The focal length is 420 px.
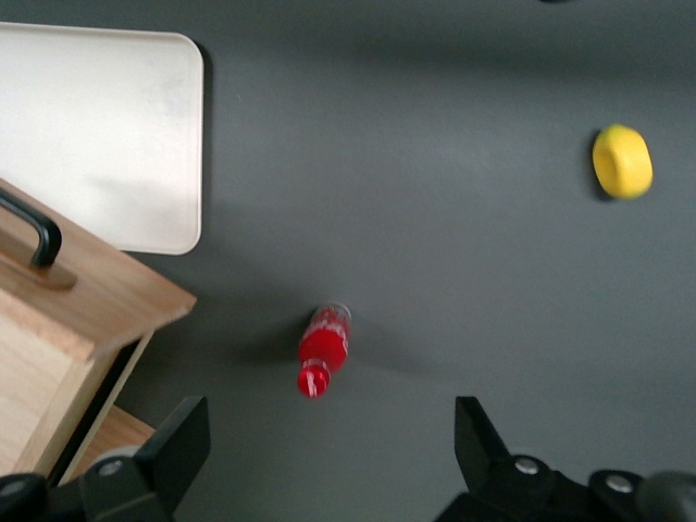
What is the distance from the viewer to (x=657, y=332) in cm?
55.0

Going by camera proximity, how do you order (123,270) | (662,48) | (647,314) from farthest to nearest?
(647,314)
(662,48)
(123,270)

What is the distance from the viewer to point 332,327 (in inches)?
18.86

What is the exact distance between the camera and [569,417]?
0.574 m

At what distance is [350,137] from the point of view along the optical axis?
523 millimetres

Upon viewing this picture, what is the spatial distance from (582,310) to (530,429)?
18.0 cm

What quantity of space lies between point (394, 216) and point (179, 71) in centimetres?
32.3

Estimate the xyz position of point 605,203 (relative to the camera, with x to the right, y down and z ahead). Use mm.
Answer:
(319, -73, 525)

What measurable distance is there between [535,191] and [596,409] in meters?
0.313

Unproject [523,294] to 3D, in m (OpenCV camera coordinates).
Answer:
(0.224, 0.043, 0.548)

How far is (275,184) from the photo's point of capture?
537mm

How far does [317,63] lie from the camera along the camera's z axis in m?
0.510

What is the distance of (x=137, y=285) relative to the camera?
34.5 centimetres

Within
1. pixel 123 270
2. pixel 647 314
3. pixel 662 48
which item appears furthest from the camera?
pixel 647 314

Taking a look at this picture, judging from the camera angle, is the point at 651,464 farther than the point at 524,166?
Yes

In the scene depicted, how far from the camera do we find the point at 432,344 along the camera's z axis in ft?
1.849

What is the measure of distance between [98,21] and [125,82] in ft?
0.249

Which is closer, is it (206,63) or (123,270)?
(123,270)

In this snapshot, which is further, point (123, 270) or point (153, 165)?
point (153, 165)

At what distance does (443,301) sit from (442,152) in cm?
19.2

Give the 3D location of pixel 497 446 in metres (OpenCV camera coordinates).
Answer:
(0.038, 0.048, 0.108)

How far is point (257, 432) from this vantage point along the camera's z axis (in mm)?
595

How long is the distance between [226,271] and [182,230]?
79mm
